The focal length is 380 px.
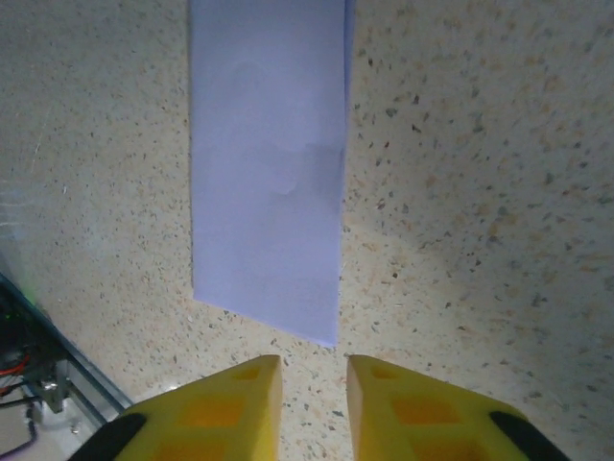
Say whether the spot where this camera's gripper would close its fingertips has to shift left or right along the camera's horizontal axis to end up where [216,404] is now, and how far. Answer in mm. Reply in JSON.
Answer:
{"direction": "left", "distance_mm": 19}

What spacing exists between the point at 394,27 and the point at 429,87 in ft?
0.09

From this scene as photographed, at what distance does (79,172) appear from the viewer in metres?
0.30

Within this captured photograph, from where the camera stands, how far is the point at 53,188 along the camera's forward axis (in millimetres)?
332

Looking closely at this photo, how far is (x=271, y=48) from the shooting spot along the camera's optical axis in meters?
0.17

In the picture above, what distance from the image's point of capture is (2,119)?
391 millimetres

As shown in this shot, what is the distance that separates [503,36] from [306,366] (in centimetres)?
15.1

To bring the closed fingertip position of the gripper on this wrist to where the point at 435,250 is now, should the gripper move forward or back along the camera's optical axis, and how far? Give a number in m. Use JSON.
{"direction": "forward", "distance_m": 0.042}

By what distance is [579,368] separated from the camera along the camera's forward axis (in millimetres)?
112

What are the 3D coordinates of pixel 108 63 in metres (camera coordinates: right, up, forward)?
(-0.136, 0.116, 0.254)

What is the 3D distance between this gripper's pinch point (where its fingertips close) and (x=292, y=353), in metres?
0.09

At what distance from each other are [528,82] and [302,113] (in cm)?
8.6

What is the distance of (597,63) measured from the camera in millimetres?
102

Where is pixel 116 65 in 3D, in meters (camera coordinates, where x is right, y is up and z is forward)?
(-0.128, 0.112, 0.248)

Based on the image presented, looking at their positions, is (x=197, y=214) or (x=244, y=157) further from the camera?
(x=197, y=214)

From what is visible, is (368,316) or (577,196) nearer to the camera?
(577,196)

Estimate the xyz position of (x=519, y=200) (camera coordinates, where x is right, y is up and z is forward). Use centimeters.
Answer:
(6.6, 1.1, 11.7)

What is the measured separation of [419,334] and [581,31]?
107 millimetres

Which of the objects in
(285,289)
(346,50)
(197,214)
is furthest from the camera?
(197,214)

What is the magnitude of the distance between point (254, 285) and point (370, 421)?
135 mm

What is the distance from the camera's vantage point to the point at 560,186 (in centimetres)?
11.0

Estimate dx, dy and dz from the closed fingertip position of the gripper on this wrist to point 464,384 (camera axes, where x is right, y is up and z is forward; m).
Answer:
(0.054, -0.019, 0.040)

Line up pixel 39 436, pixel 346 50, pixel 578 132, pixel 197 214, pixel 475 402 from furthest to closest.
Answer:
1. pixel 39 436
2. pixel 197 214
3. pixel 346 50
4. pixel 578 132
5. pixel 475 402

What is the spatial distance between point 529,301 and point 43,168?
1.287 ft

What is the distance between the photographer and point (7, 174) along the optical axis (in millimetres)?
402

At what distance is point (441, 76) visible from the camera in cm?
12.7

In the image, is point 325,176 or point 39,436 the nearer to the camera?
point 325,176
